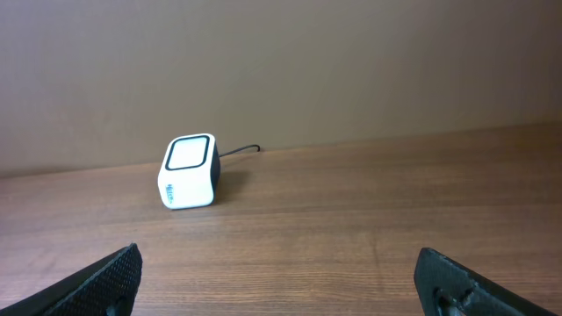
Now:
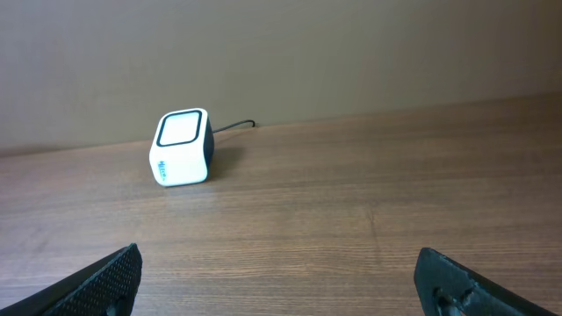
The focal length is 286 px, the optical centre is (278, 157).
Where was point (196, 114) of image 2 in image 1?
[204, 139]
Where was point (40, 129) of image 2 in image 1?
[52, 150]
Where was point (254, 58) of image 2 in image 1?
[260, 86]
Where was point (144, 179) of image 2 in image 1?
[151, 201]
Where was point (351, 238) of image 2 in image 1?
[354, 264]
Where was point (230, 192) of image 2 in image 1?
[235, 216]
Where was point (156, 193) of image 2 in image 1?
[163, 216]
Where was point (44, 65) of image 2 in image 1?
[61, 90]
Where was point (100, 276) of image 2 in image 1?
on the gripper
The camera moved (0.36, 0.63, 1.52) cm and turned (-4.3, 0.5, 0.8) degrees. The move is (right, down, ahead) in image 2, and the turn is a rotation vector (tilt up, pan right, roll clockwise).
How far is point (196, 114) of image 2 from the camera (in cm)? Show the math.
Match in image 1: (204, 139)
Lens distortion: small
With the camera's turn undone = (204, 139) rotated by (4.3, -0.5, -0.8) degrees = (200, 118)
Shift in x = 200 − 196 = 4 px, too small to triangulate
Estimated depth ≈ 50.1 cm
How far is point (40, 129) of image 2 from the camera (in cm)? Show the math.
Match in image 1: (52, 150)
Lens distortion: small
With the camera's turn undone = (52, 150) rotated by (4.3, -0.5, -0.8) degrees = (47, 132)
Shift in x = 47 − 40 = 7 px, too small to triangulate
Estimated depth ≈ 67.7 cm
